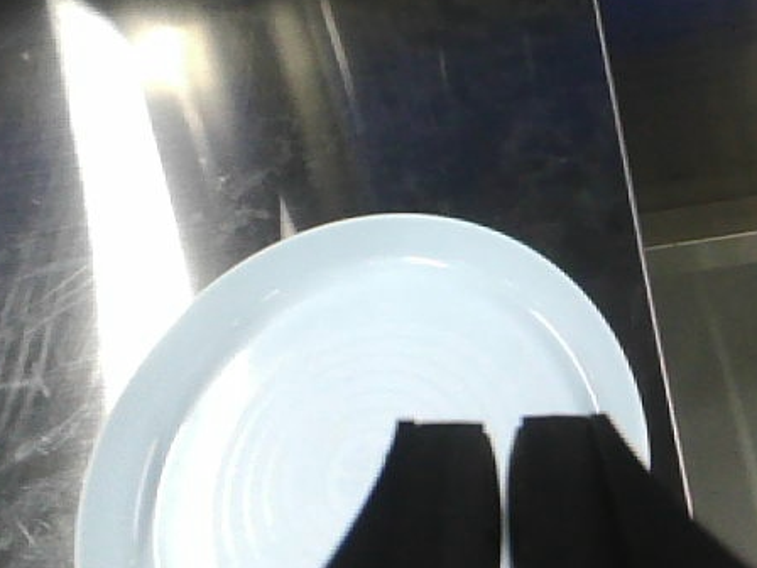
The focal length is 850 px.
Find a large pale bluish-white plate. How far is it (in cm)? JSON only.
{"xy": [245, 440], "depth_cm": 30.2}
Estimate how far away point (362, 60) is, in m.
0.396
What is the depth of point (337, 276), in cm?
32.3
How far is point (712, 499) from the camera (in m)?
1.043
